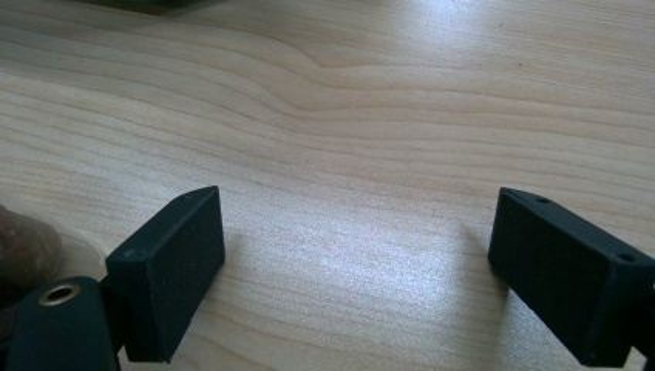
### what is distance of the spot at pixel (614, 27) to the camera
In inches, please. No need to be exact. Digits only.
7

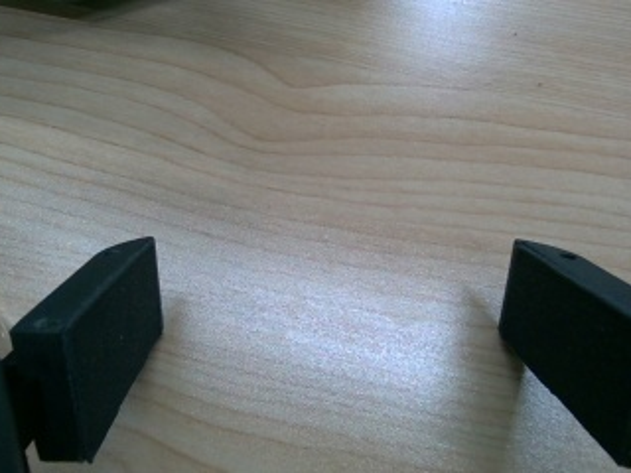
### what is distance of the spot at pixel (596, 312) to the camera
In inches, please. No need to be exact. Digits only.
3

